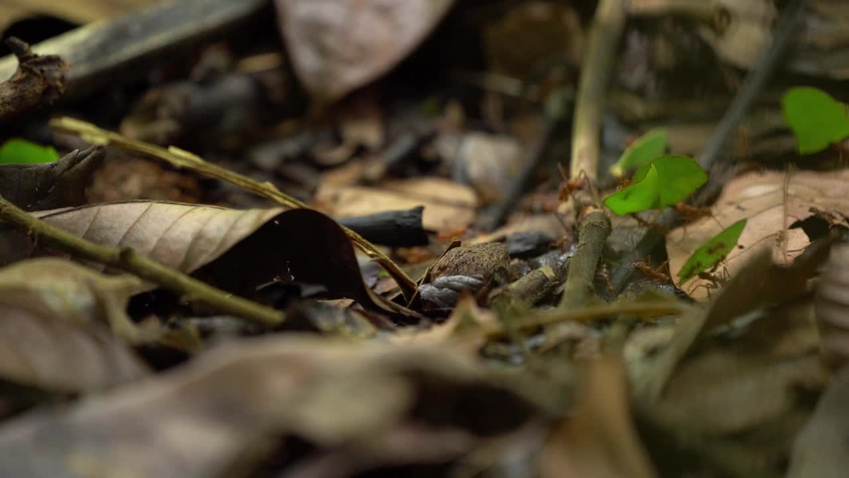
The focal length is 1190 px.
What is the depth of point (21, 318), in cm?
12.6
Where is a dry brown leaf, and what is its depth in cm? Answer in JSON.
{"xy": [405, 196], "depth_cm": 25.5}
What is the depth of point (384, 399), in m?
0.117
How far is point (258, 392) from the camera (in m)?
0.116
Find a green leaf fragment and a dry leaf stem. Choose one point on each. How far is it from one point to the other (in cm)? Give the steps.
Green leaf fragment: at (658, 185), depth ~ 17.1 cm
Dry leaf stem: at (226, 176), depth ~ 17.6 cm
Difference across the image ~ 6.3 cm
Depth difference = 17.6 - 17.1 = 0.5 cm
Distance = sqrt(difference across the image**2 + depth difference**2) = sqrt(6.3**2 + 0.5**2) = 6.3 cm
